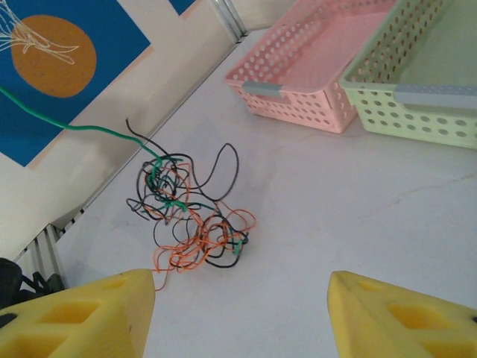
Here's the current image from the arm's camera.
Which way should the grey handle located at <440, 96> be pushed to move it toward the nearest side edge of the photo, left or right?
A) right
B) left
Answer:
A
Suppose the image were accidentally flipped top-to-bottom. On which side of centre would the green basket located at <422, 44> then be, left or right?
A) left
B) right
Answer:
B
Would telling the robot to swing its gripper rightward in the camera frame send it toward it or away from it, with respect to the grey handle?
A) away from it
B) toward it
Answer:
B
